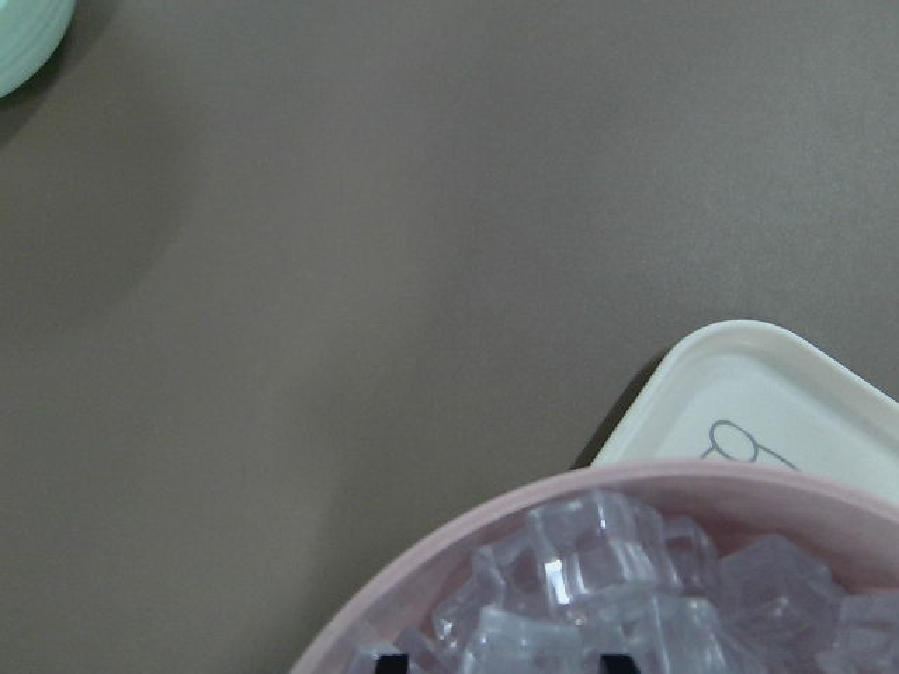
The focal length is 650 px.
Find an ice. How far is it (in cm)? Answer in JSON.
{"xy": [510, 645], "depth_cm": 15.8}
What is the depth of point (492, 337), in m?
0.25
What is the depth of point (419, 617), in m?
0.17
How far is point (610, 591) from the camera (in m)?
0.16
